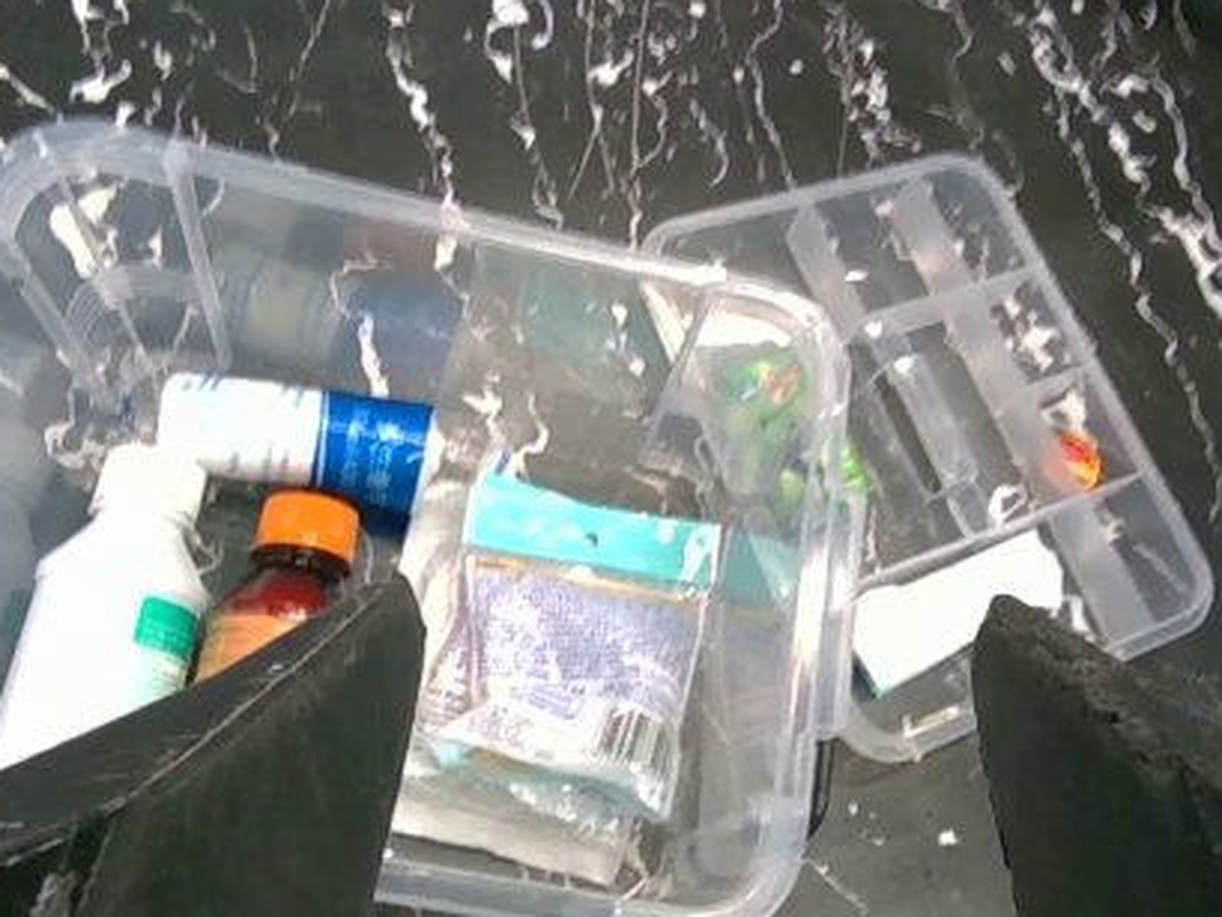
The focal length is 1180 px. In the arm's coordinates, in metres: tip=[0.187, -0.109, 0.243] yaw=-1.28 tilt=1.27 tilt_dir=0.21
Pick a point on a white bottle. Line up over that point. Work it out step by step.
White bottle: at (112, 628)
Going straight down, the gripper lands at: (529, 800)
Error right in the image ≈ -0.115 m
Error up in the image ≈ 0.041 m
Image right, in the arm's axes = (cos(yaw), sin(yaw)) = (cos(-1.28), sin(-1.28)) = (0.287, -0.958)
Image up, in the arm's axes = (-sin(yaw), cos(yaw)) = (0.958, 0.287)
Move = error right × image right + error up × image up = -0.115 × (0.287, -0.958) + 0.041 × (0.958, 0.287) = (0.006, 0.122) m
Target = tip + move = (0.187, -0.109) + (0.006, 0.122) = (0.193, 0.013) m
Distance to move = √(0.006² + 0.122²) = 0.122 m
Already lined up (within 0.02 m)? 0.122 ≥ 0.02, so no
